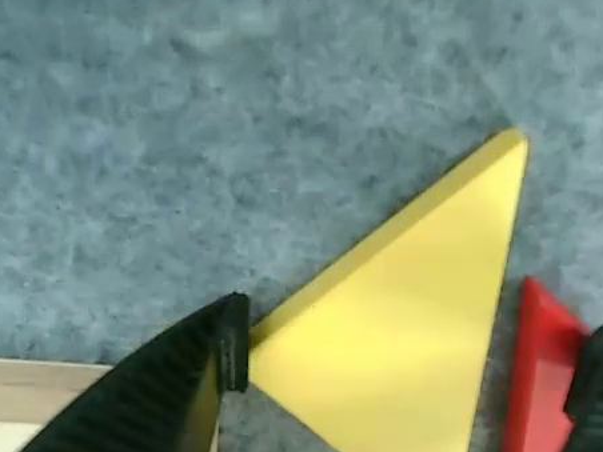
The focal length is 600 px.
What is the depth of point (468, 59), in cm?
10.2
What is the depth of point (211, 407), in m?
0.104
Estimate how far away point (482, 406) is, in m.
0.134
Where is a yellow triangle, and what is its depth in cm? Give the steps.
Location: (371, 355)
Edge pixels: (300, 289), (490, 328)
Apparent size = √((490 - 300)² + (328 - 289)²) = 194 px
Physical size ≈ 3.7 cm
Distance = focal length × physical size / apparent size = 600 × 3.7 / 194 = 11.4 cm
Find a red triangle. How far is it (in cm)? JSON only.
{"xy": [552, 335], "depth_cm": 11.6}
